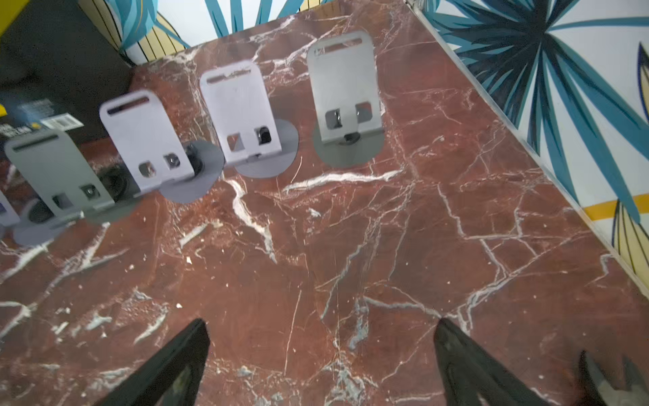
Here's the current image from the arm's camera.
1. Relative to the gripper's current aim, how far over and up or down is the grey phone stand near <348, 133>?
Before approaching the grey phone stand near <348, 133>, the arm must first move 2.7 centimetres right and 4.3 centimetres up.
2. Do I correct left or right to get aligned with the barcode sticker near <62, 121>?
The side of the gripper that the barcode sticker near <62, 121> is on is the left.
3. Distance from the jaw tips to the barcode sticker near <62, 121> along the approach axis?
Depth-wise, along the approach, the barcode sticker near <62, 121> lies in front of the fingers by 24.2 centimetres.
